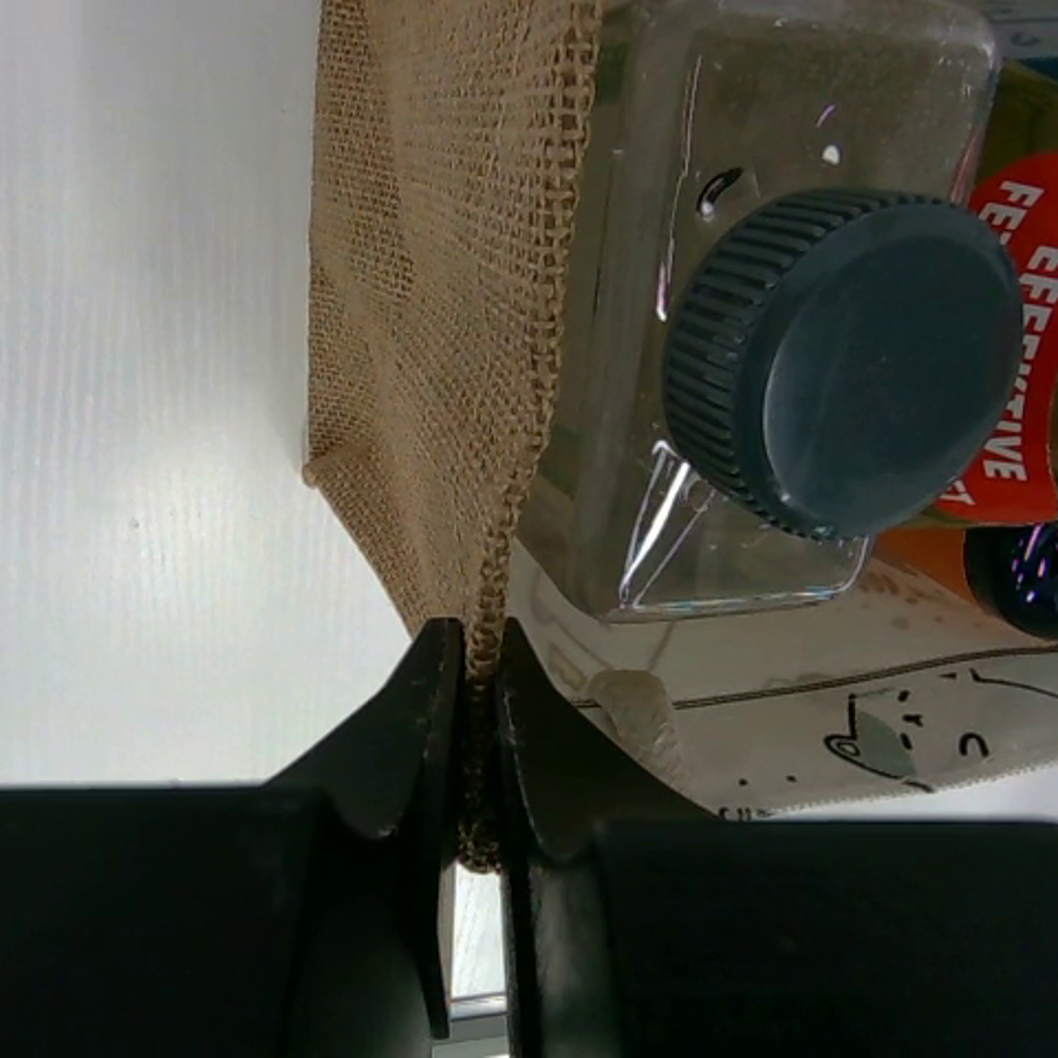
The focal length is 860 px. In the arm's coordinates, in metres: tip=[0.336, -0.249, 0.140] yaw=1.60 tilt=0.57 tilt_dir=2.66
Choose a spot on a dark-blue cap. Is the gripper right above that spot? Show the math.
Dark-blue cap: pixel (1052, 578)
Going straight down, the gripper lands at: (427, 568)
Offset right in the image: about 0.114 m
Offset up in the image: about 0.002 m
Image right, in the arm's axes = (cos(yaw), sin(yaw)) = (cos(1.60), sin(1.60)) = (-0.029, 1.000)
Image up, in the arm's axes = (-sin(yaw), cos(yaw)) = (-1.000, -0.029)
Move = offset right * image right + offset up * image up = 0.114 * (-0.029, 1.000) + 0.002 * (-1.000, -0.029) = (-0.005, 0.114) m
New position = tip + move = (0.336, -0.249) + (-0.005, 0.114) = (0.331, -0.135) m
Length of the move = sqrt((-0.005)^2 + 0.114^2) = 0.114 m
Lined up (within 0.02 m)? 0.114 >= 0.02, so no
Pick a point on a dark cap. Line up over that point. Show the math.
Dark cap: pixel (843, 366)
Going straight down, the gripper lands at: (427, 568)
Offset right in the image: about 0.020 m
Offset up in the image: about 0.056 m
Image right, in the arm's axes = (cos(yaw), sin(yaw)) = (cos(1.60), sin(1.60)) = (-0.029, 1.000)
Image up, in the arm's axes = (-sin(yaw), cos(yaw)) = (-1.000, -0.029)
Move = offset right * image right + offset up * image up = 0.020 * (-0.029, 1.000) + 0.056 * (-1.000, -0.029) = (-0.057, 0.018) m
New position = tip + move = (0.336, -0.249) + (-0.057, 0.018) = (0.279, -0.231) m
Length of the move = sqrt((-0.057)^2 + 0.018^2) = 0.060 m
Already lined up (within 0.02 m)? 0.060 >= 0.02, so no
